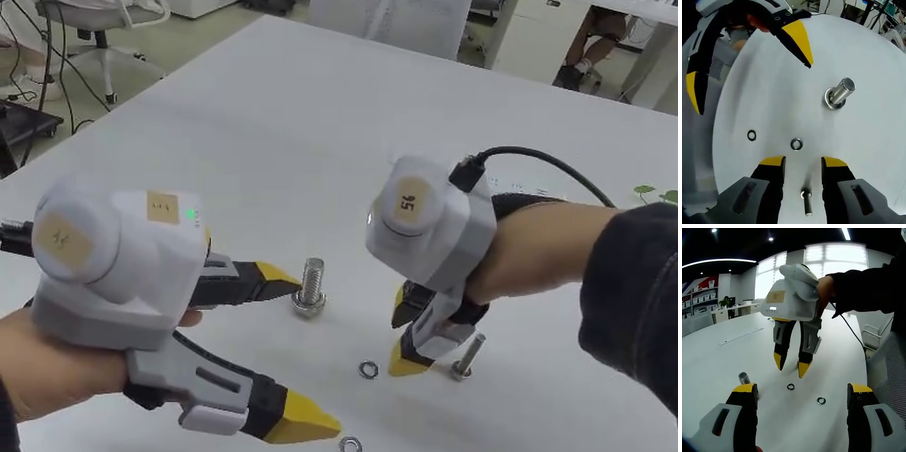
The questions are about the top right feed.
Which one is farther, camera-wise: the washer located at (x=796, y=144) or pixel (x=830, y=58)? Reply in plain English.
It would be pixel (x=830, y=58).
Can you estimate how far pixel (x=716, y=133) is from the washer located at (x=796, y=144)? Reply in plain English.
Roughly 17.6 cm in a straight line.
Which is the closer of the two, pixel (x=780, y=60) or pixel (x=801, y=142)? Reply in plain English.
It's pixel (x=801, y=142).
So how far away from us is pixel (x=716, y=133) in this picture? Reply in plain English.
16.4 cm from the camera.
i need the depth for pixel (x=828, y=119)
Reply in plain English.
About 15.6 cm from the camera.
How far are pixel (x=828, y=119) and pixel (x=830, y=58) from each other? Reply in plain English.
13.2 cm
Report the depth value at pixel (x=881, y=117). Reply in plain English.
Depth: 14.9 cm.
